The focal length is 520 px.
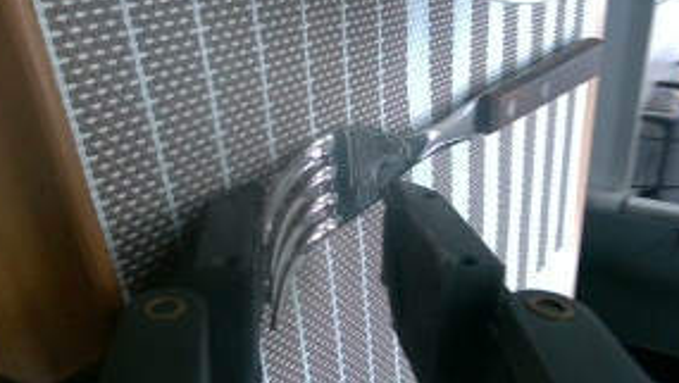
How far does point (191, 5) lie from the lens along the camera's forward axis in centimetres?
8.0

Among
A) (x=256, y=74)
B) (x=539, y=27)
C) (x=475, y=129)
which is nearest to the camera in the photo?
(x=256, y=74)

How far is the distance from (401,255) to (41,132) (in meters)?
0.059

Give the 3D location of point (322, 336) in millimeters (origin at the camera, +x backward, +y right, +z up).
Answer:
(-130, -5, -36)

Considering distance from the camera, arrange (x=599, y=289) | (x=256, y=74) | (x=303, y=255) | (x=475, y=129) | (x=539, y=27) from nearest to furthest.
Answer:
(x=256, y=74)
(x=303, y=255)
(x=475, y=129)
(x=539, y=27)
(x=599, y=289)

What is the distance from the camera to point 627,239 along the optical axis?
1.377 m

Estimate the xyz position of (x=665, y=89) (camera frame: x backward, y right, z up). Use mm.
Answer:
(-2653, 1537, 487)

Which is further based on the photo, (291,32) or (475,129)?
(475,129)

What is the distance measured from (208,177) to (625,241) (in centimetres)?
147.6

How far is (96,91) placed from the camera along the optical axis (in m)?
0.071

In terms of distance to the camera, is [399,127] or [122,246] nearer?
[122,246]

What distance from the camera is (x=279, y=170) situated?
105mm

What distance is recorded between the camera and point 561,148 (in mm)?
241

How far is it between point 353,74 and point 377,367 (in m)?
0.088

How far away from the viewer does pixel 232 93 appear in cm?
9.1

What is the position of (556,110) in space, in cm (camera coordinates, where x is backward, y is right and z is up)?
(-22.7, 8.9, 3.4)

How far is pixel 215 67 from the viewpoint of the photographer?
0.284ft

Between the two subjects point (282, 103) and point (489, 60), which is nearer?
point (282, 103)

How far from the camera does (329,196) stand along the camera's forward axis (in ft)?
0.385

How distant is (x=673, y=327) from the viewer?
1178 mm

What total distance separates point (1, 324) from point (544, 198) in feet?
0.722

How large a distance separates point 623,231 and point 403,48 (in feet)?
4.762

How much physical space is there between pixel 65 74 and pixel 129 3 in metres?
0.014
